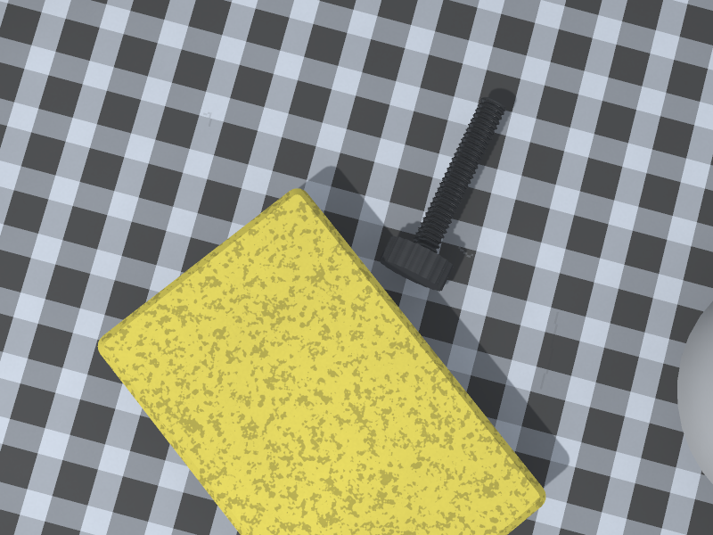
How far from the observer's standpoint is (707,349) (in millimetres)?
359

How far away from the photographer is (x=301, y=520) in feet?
1.15

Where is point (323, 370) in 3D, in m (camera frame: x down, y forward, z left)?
(0.027, 0.354, 0.009)

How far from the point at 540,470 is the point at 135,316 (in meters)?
0.12

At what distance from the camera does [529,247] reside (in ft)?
1.27

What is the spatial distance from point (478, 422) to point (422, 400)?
0.050ft

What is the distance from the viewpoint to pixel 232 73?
39.0 cm

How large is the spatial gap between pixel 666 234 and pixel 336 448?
11.5cm

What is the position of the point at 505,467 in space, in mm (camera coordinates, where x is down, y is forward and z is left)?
(52, 353, -39)

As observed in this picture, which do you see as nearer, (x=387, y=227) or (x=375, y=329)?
(x=375, y=329)

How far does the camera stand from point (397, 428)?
0.35m

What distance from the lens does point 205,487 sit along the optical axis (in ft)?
1.15

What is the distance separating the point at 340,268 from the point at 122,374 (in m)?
0.06

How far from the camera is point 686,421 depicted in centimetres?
37.5

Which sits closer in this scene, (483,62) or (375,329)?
(375,329)

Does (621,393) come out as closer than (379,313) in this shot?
No

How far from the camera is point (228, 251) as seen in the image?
1.173 feet
